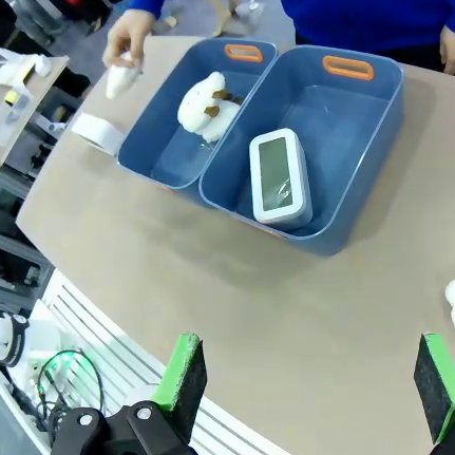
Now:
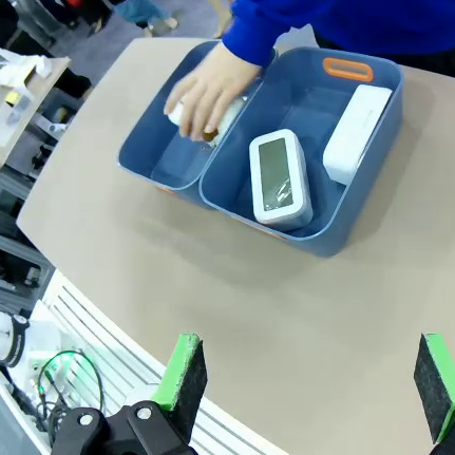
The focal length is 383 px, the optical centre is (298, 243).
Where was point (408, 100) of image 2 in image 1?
[409, 99]
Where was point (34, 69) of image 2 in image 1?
[33, 68]
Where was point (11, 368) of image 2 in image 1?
[10, 368]
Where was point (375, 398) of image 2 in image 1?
[376, 398]
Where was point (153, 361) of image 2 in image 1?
[153, 361]
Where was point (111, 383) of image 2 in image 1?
[111, 383]
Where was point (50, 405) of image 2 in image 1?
[50, 405]
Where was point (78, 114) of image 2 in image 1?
[77, 114]
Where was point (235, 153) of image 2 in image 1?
[235, 152]
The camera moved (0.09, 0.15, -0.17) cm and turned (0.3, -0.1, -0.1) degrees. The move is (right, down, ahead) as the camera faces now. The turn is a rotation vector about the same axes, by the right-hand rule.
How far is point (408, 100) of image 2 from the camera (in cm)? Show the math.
Same point in image 1: (409, 99)
Lens distortion: too large to triangulate
Depth by eye: about 54.8 cm
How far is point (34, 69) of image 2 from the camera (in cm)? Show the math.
Same point in image 1: (33, 68)
Lens distortion: too large to triangulate
Depth by eye: about 150.8 cm
